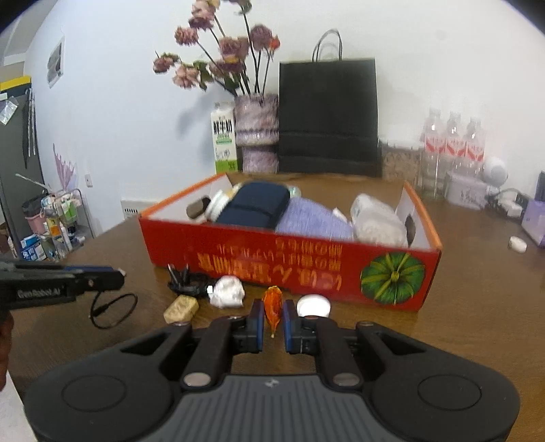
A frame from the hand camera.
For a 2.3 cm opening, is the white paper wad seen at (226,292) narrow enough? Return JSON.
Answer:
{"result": false}
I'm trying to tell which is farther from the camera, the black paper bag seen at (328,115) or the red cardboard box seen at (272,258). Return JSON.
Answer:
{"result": "black paper bag"}
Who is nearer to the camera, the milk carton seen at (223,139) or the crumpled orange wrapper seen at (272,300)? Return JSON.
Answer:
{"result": "crumpled orange wrapper"}
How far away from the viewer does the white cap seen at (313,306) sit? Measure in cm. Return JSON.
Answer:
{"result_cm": 22.4}
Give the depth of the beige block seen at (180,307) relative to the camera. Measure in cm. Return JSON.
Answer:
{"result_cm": 22.5}
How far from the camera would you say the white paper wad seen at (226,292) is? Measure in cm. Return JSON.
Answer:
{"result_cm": 23.7}
